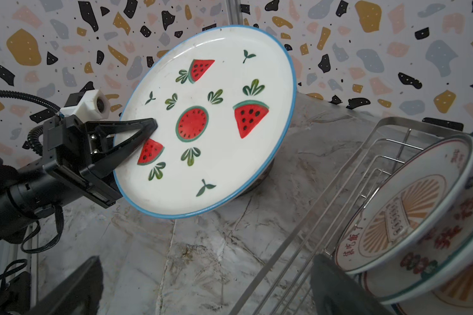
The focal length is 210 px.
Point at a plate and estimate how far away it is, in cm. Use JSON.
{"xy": [217, 92], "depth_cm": 22.5}
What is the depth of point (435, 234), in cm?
16.1
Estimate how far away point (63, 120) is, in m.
0.229
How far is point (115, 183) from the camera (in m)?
0.238
